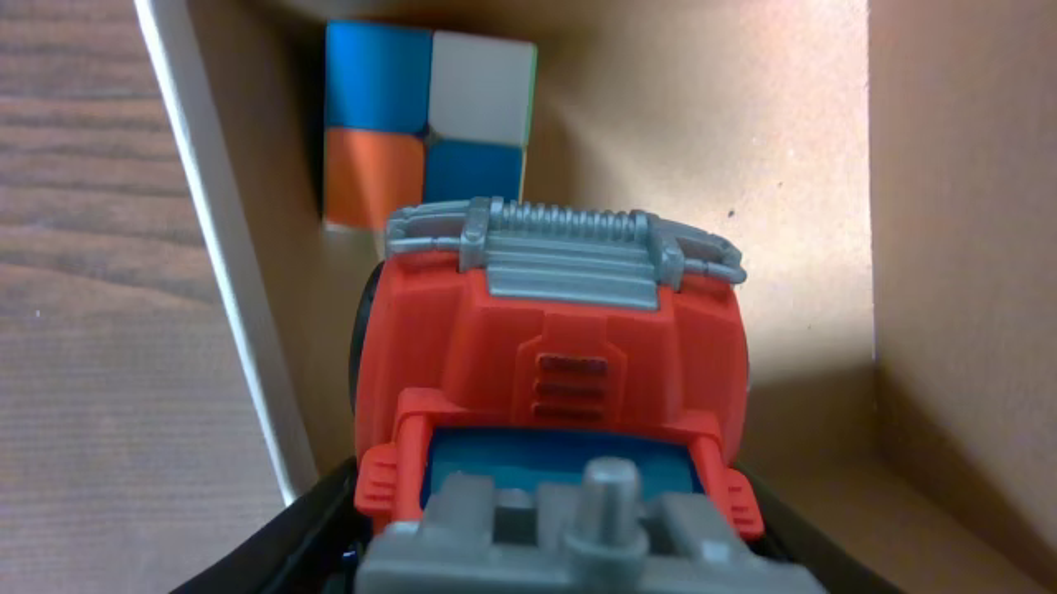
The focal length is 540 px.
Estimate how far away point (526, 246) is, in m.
0.082
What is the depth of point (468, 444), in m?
0.075
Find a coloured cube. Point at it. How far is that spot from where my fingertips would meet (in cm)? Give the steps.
Where the fingertips would meet: at (527, 487), depth ≈ 9.5 cm
Coloured cube: at (483, 76), depth ≈ 13.0 cm
Ahead = object depth - fingertip depth = 13.0 - 9.5 = 3.5 cm
Right of the fingertips ≈ -1.1 cm
Down from the fingertips ≈ -8.8 cm
Total distance = √(ahead² + right² + down²) = √(3.5² + (-1.1)² + (-8.8)²) = 9.5 cm
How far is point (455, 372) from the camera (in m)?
0.075
